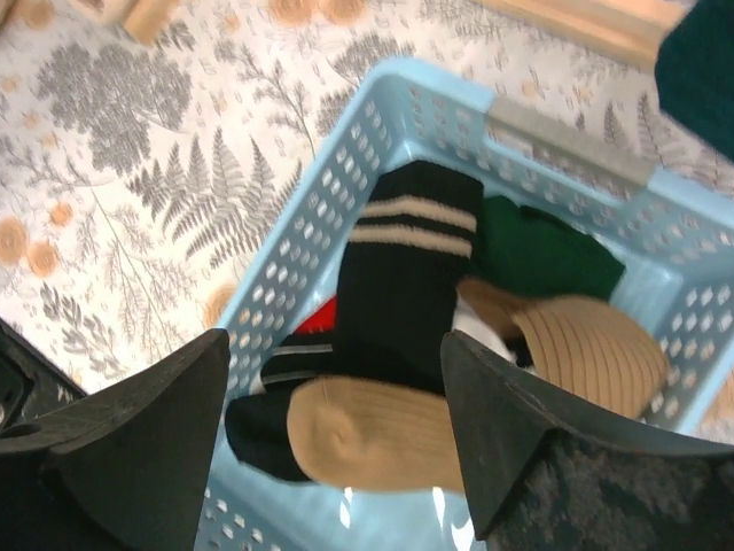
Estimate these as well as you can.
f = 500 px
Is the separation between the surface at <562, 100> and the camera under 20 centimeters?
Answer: nope
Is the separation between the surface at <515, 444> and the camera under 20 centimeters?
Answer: yep
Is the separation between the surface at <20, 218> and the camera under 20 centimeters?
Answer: nope
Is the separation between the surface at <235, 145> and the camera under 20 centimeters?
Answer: nope
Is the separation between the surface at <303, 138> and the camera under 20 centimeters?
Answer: nope
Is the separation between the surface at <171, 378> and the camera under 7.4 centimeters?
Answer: nope
